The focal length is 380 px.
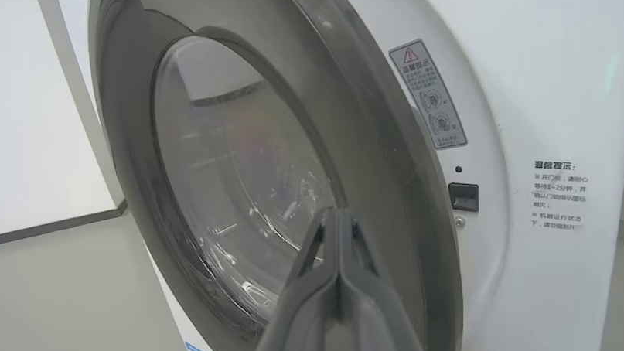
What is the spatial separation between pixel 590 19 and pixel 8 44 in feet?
6.515

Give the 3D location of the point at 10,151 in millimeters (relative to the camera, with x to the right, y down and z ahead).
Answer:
(-1424, -111, 1806)

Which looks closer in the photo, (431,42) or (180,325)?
(431,42)

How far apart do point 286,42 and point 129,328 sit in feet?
3.474

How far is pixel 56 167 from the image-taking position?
1.859m

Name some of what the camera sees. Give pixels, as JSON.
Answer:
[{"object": "door", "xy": [264, 134]}]

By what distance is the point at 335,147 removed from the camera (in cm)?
19.8

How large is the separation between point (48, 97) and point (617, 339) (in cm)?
219.7

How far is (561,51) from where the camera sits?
21.6cm

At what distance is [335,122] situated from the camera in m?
0.190

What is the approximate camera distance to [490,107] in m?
0.250

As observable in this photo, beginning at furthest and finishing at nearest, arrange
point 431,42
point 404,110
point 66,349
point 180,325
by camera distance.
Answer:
point 66,349, point 180,325, point 431,42, point 404,110

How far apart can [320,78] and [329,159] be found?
4.4cm

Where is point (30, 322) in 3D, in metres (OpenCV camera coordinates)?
(-0.847, 0.443, 1.130)

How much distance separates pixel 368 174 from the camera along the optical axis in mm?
190

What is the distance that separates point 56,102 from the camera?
1.774 metres

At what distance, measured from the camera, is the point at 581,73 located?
0.214 meters
